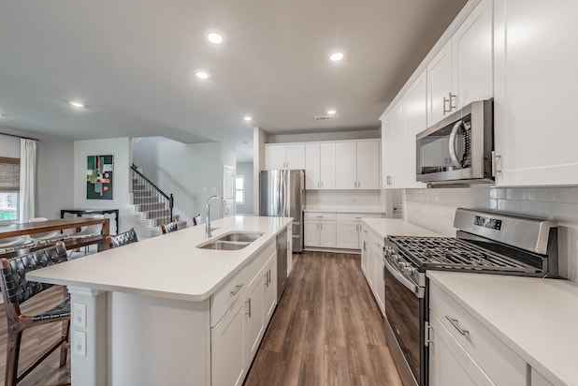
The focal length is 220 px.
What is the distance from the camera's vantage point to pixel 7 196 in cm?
492

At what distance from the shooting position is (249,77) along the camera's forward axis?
268 centimetres

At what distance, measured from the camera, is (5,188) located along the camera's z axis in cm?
482

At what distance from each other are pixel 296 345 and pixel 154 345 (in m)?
1.23

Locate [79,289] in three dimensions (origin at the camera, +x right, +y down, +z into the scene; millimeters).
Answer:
(-1065, 491, 1149)

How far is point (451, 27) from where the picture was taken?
1.47m

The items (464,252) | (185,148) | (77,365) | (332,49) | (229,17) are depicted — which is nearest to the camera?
(77,365)

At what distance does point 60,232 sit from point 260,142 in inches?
191

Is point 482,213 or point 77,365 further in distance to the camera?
point 482,213

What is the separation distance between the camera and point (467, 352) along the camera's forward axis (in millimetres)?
899

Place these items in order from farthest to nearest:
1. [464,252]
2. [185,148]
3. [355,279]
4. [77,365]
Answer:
[185,148], [355,279], [464,252], [77,365]

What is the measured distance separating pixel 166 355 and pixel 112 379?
1.28ft

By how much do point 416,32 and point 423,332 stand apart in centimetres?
227

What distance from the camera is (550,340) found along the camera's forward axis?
0.66 m

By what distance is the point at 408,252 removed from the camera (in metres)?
1.45

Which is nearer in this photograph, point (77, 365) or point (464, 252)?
point (77, 365)

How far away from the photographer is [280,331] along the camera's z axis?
2125 mm

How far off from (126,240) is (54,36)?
1881mm

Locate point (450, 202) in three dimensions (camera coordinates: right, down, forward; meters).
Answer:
(1.53, 0.09, 2.10)

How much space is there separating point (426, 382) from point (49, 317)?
2.22 m

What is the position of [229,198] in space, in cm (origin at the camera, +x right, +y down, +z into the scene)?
(-186, 16, 706)

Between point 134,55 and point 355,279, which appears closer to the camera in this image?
point 134,55

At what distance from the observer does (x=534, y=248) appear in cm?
111
